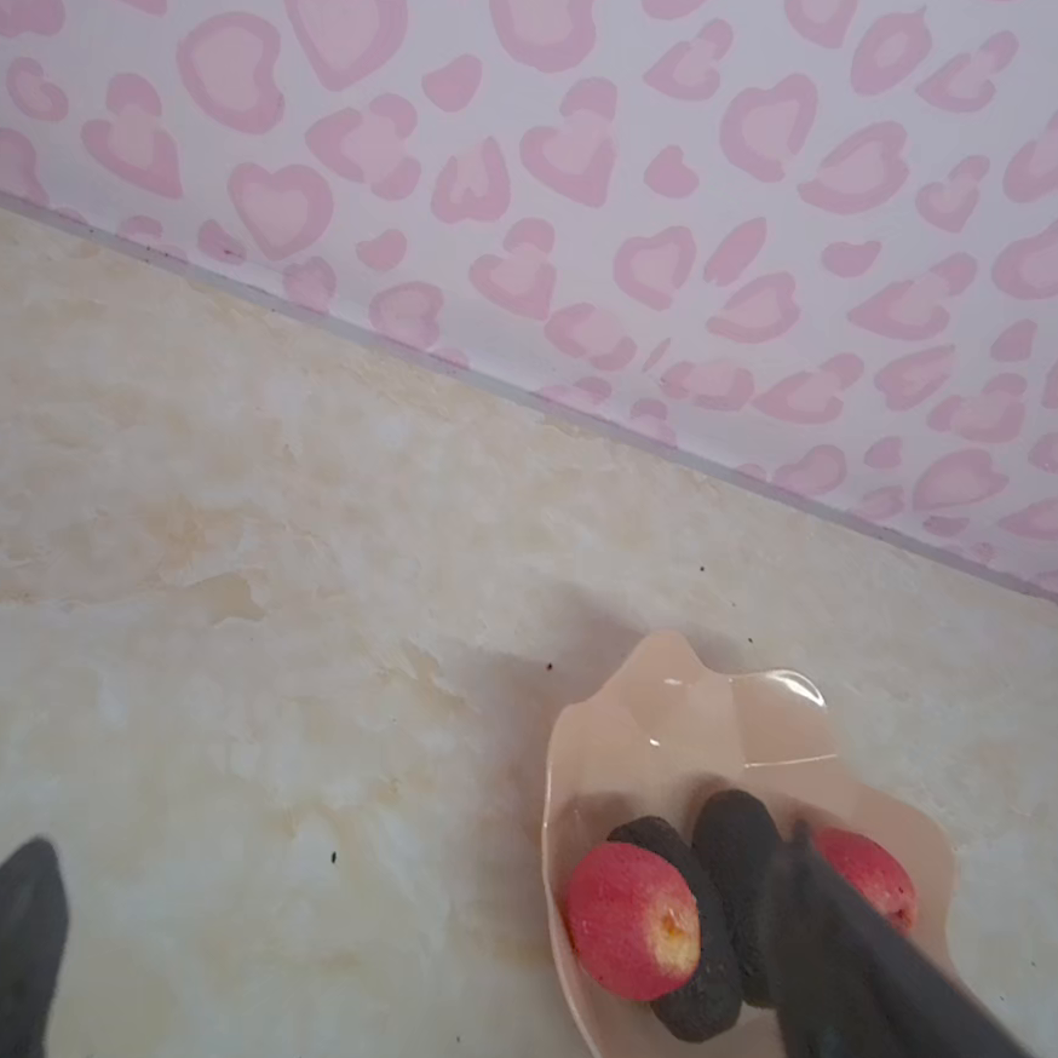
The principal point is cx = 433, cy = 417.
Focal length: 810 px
- Find the red apple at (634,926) in the camera frame (x forward, y left, z up) and report its coordinates in centimeters.
= (32.3, -9.0, -18.7)
- in camera coordinates (x forward, y left, z up), what is the position of the avocado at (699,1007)? use centimeters.
= (35.1, -12.5, -23.6)
